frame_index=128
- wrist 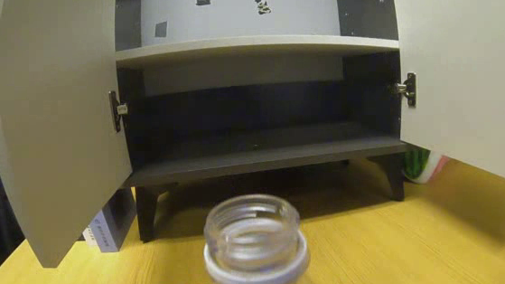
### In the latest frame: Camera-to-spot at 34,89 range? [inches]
6.6 inches.

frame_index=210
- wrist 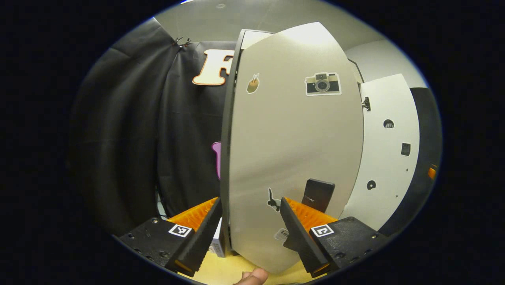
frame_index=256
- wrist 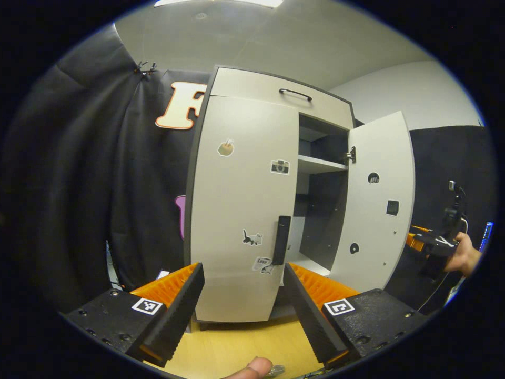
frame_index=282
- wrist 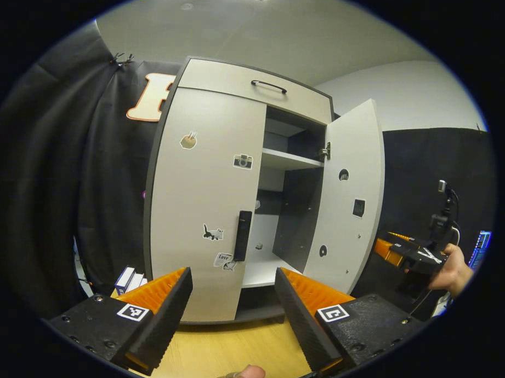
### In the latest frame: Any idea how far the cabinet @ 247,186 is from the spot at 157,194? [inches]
8.2 inches.

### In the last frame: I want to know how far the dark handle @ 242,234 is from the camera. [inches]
14.9 inches.

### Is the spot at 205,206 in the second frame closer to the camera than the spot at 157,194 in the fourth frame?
Yes.

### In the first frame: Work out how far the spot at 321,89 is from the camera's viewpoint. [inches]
24.9 inches.

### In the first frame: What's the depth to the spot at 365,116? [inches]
21.9 inches.

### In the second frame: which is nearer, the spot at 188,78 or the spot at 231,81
The spot at 231,81.

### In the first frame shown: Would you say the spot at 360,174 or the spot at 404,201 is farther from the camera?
The spot at 360,174.

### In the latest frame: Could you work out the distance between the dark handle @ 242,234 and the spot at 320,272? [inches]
11.1 inches.

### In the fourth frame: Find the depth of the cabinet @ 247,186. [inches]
16.1 inches.

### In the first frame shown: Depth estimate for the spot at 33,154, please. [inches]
6.5 inches.

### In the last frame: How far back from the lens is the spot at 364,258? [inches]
12.6 inches.

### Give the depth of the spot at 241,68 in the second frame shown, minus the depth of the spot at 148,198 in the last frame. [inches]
-2.8 inches.

